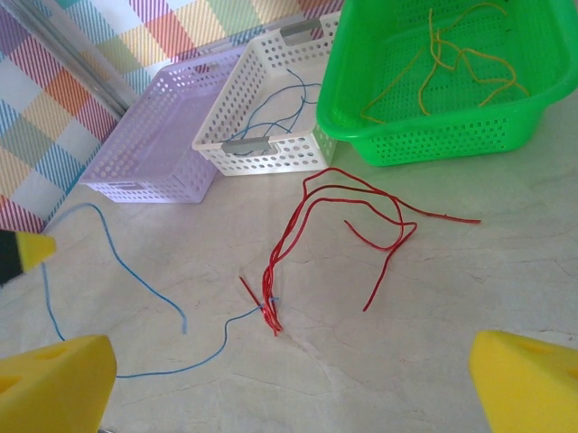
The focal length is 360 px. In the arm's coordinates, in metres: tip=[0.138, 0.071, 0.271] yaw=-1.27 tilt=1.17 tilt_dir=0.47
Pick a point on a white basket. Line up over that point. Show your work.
White basket: pixel (305, 149)
Where the gripper would land: below the image
Error right in the image ≈ -0.061 m
Error up in the image ≈ 0.338 m
Image right, in the arm's axes = (cos(yaw), sin(yaw)) = (cos(-1.27), sin(-1.27)) = (0.296, -0.955)
Image up, in the arm's axes = (-sin(yaw), cos(yaw)) = (0.955, 0.296)
Move = error right × image right + error up × image up = -0.061 × (0.296, -0.955) + 0.338 × (0.955, 0.296) = (0.305, 0.158) m
New position = tip + move = (0.138, 0.071) + (0.305, 0.158) = (0.443, 0.229) m
Distance to move = √(0.305² + 0.158²) = 0.343 m
Lined up before moving (within 0.02 m)? 0.343 ≥ 0.02, so no
